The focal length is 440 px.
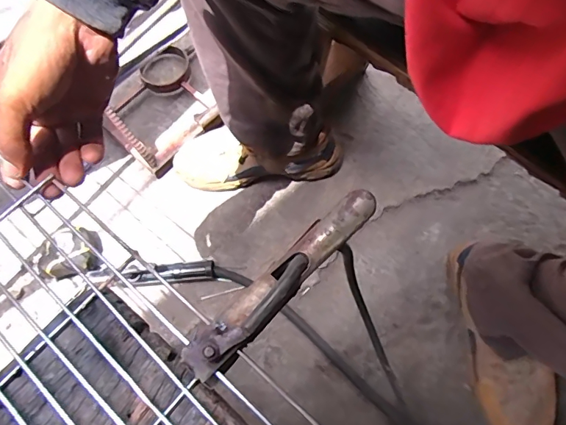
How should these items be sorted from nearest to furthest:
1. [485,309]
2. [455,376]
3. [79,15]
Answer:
[79,15] < [485,309] < [455,376]

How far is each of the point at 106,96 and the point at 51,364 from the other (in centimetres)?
21.3

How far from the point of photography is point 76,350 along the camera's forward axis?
11.47 inches

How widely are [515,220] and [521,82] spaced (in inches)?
23.02

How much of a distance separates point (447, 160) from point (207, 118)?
43.1cm

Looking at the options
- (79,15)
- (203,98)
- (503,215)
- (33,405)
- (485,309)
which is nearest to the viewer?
(33,405)

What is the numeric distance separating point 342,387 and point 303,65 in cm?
45.0

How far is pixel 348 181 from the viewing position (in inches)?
29.97

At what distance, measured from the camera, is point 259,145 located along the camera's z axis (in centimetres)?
66.3

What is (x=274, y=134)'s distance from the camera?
0.642 metres

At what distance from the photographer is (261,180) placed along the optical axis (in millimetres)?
769

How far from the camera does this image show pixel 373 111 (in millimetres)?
815

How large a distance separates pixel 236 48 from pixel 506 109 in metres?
0.354

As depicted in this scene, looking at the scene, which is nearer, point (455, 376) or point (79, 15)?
point (79, 15)

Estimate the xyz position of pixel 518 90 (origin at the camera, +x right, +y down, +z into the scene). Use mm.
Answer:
(118, -61, 219)

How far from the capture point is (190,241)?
770mm

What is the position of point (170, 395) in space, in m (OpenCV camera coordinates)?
(-0.071, 0.116, 0.277)

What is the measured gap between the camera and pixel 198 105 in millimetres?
841

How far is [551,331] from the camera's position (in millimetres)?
454

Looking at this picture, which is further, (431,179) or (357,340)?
(431,179)

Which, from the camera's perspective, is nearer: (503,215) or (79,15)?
(79,15)

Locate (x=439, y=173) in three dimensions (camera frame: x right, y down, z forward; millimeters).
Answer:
(273, -68, 763)

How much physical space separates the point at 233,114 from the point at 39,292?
444mm
